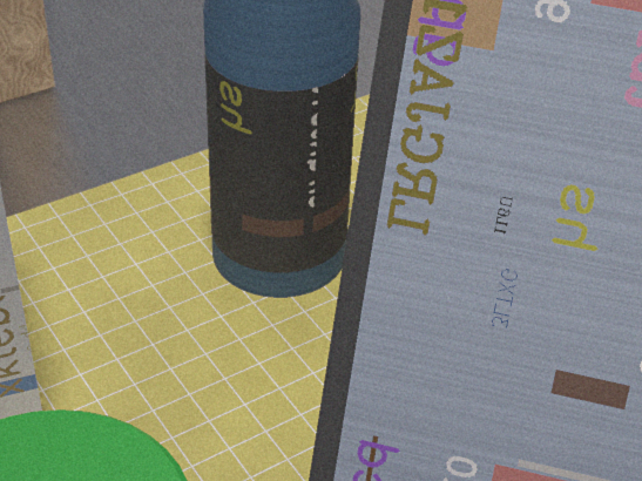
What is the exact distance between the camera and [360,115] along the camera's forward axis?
622 mm

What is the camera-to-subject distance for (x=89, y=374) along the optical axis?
1.568 feet

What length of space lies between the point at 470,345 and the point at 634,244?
0.208 feet

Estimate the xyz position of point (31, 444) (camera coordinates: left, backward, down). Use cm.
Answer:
(7.6, -31.0, 5.3)

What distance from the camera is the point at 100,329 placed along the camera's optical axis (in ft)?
1.632

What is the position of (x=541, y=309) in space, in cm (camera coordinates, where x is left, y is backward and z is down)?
(-7.2, -38.0, 2.2)

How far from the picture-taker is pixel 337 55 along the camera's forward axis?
44.4 centimetres

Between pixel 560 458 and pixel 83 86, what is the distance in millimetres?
1716

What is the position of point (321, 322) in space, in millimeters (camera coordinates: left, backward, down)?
(0, -505, 35)

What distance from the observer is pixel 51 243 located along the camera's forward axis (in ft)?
1.763

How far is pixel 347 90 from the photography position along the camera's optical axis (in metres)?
0.462

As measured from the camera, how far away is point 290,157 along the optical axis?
465 mm

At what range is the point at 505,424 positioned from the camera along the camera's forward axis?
0.393 meters

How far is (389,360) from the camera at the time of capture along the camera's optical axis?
1.303 ft
